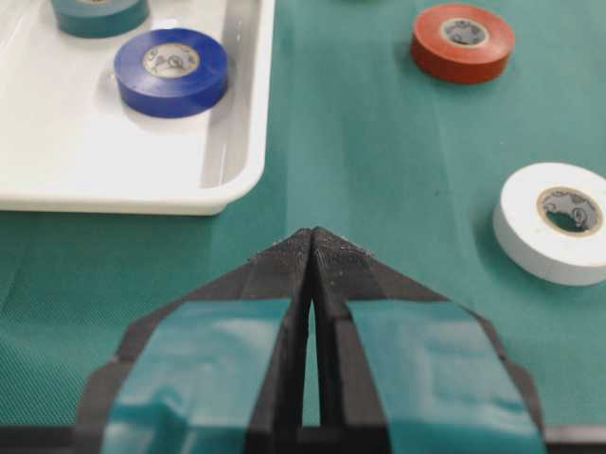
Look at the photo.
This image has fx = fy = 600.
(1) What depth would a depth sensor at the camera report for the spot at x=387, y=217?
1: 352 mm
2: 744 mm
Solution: 1
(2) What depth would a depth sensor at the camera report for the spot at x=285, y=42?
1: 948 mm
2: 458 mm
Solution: 2
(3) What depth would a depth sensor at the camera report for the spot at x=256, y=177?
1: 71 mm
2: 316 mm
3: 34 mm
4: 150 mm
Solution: 2
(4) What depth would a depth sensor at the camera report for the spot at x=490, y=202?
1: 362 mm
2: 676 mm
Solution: 1
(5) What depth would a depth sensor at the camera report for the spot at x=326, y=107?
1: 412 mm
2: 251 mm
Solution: 1
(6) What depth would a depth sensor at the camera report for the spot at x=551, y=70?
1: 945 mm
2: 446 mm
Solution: 2
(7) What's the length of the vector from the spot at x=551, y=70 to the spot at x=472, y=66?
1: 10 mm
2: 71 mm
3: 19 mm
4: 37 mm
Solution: 2
